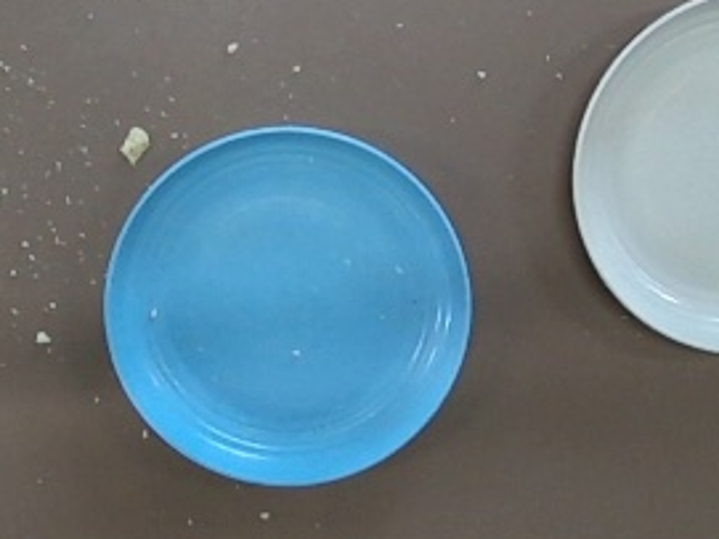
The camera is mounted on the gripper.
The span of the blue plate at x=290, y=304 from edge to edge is 196 mm.
